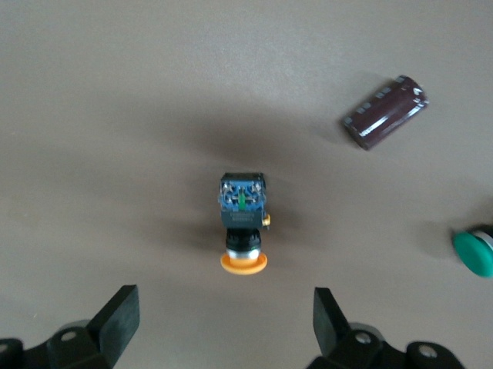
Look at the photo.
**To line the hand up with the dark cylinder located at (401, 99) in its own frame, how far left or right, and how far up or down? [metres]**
right 0.117 metres, up 0.114 metres

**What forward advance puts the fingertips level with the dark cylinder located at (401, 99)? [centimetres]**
5.3 centimetres

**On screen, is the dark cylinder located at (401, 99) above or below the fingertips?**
above

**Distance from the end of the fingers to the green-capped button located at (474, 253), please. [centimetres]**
20.7 centimetres

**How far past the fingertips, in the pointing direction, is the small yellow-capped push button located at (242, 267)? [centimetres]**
7.7 centimetres

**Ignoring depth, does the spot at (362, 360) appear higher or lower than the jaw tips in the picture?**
lower

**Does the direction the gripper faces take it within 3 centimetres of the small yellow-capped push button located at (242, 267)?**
yep

